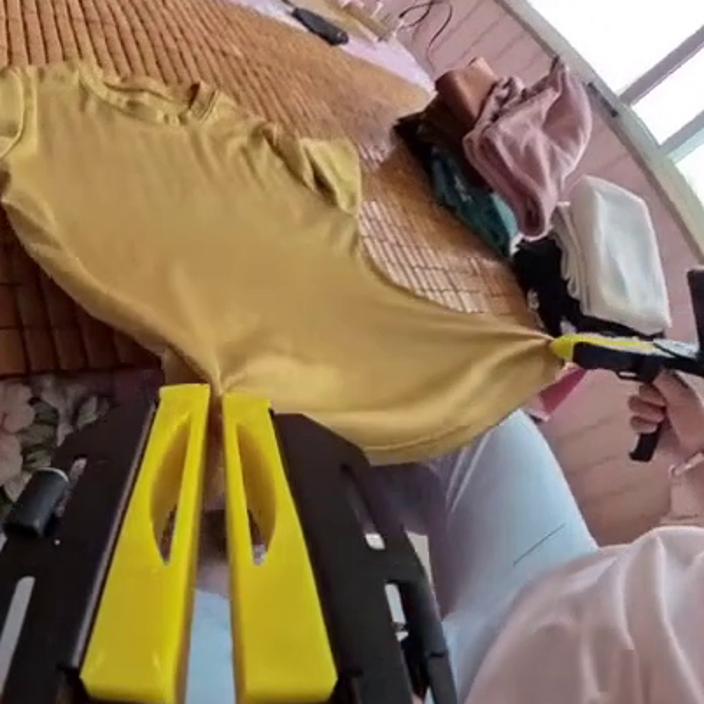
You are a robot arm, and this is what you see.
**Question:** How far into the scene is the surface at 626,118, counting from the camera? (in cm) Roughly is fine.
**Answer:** 172 cm

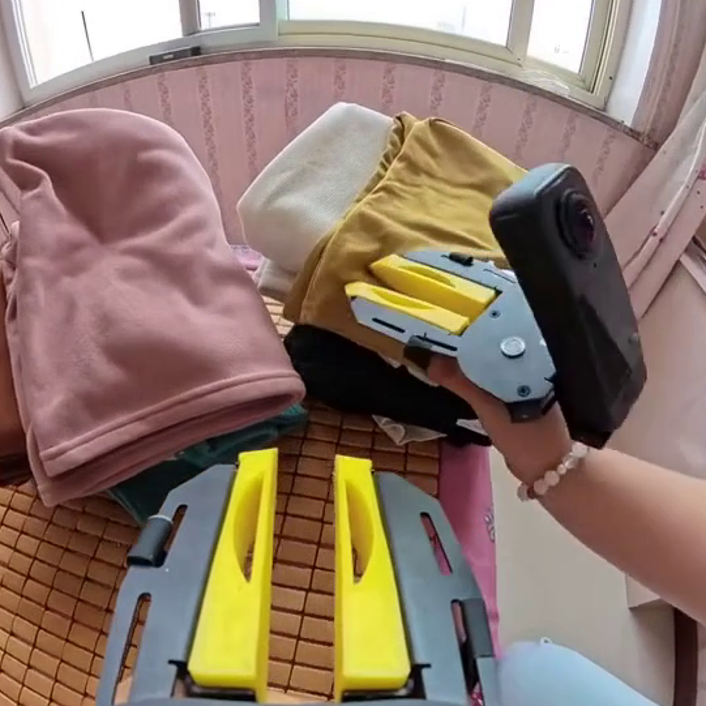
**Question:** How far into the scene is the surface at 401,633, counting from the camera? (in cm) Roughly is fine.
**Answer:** 6 cm

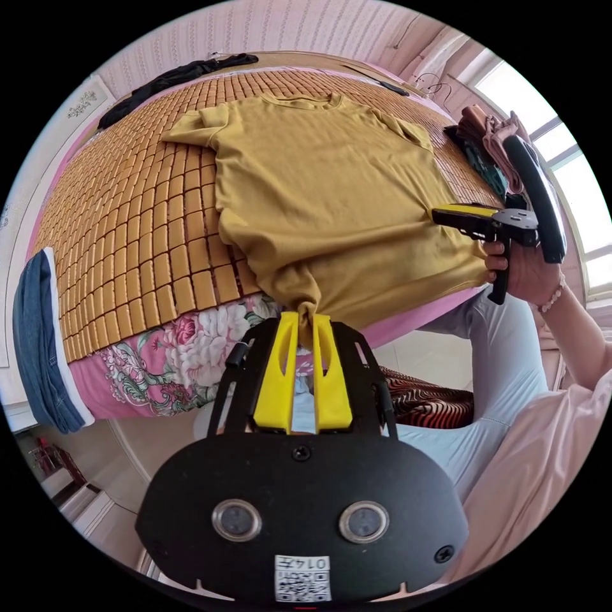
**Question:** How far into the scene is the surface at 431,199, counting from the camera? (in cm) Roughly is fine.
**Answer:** 24 cm

